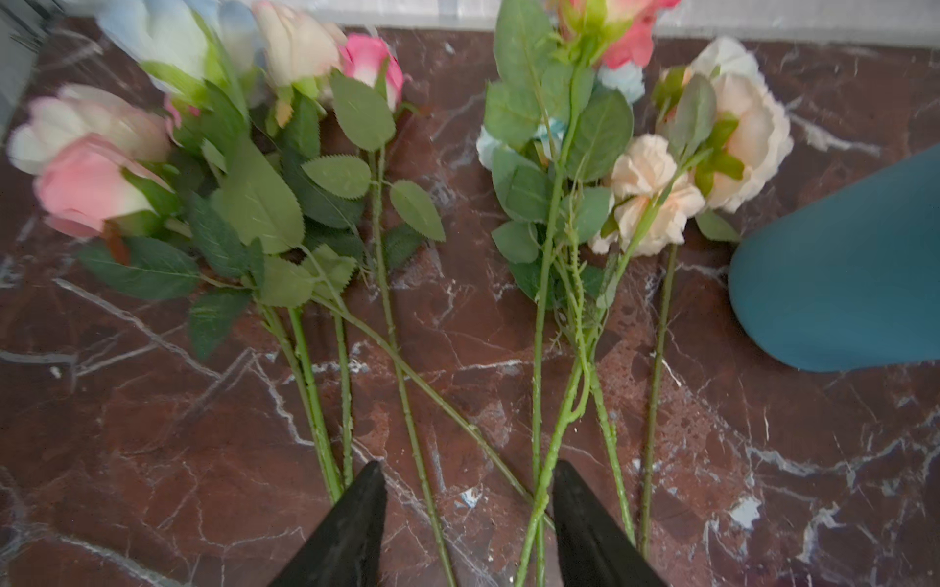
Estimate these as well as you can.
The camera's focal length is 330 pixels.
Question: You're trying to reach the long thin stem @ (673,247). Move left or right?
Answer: Right, that's it.

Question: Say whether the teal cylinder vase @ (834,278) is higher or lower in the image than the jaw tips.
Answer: The teal cylinder vase @ (834,278) is higher in the image.

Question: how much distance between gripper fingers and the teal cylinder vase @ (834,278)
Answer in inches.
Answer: The gap is 8.6 inches.

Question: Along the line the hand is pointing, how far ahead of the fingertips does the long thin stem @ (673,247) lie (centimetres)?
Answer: Roughly 17.0 centimetres.

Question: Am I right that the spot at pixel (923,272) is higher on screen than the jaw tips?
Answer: Yes.

